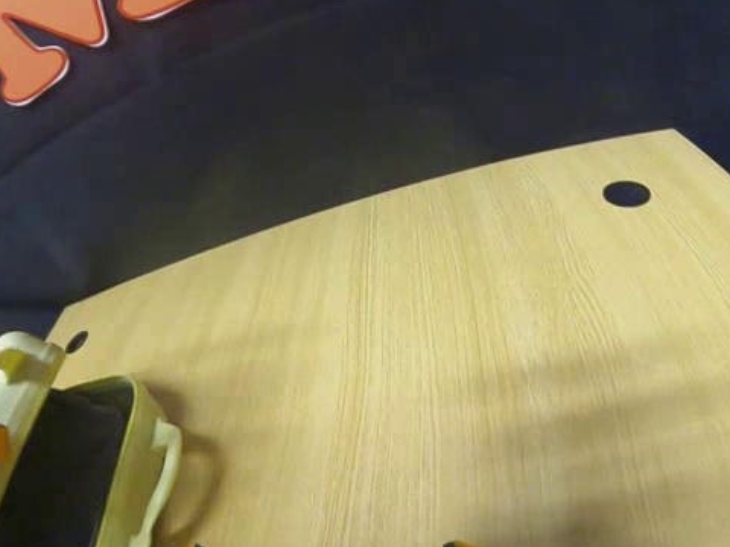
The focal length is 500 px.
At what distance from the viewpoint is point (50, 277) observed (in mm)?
781

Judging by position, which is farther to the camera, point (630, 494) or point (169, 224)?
point (169, 224)

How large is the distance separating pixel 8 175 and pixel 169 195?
10.36 inches

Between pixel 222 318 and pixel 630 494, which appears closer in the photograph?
pixel 630 494

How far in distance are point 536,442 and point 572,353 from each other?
0.10 metres

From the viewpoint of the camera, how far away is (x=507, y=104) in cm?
54.9

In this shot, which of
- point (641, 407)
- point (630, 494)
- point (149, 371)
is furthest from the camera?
point (149, 371)

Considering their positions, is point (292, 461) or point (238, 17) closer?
point (292, 461)

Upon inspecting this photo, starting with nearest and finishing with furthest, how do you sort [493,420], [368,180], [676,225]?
[493,420] < [676,225] < [368,180]

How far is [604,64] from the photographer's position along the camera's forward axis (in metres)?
0.49

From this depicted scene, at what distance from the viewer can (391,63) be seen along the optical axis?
508 millimetres

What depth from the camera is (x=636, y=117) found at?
0.54m

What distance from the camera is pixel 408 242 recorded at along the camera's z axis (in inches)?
22.68

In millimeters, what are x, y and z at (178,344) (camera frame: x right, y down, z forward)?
(-241, 100, 598)

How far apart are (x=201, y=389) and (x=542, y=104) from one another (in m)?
0.56

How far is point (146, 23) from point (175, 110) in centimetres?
13.6

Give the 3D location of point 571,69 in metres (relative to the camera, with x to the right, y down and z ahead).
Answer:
(0.246, -0.283, 0.501)

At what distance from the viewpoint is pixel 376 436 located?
38.8 centimetres

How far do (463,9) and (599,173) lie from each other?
0.27 metres

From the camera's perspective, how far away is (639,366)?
1.132 feet

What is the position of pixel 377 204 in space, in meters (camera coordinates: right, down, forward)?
(0.019, -0.107, 0.663)

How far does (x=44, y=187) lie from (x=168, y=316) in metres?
0.30

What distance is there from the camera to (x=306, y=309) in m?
0.55
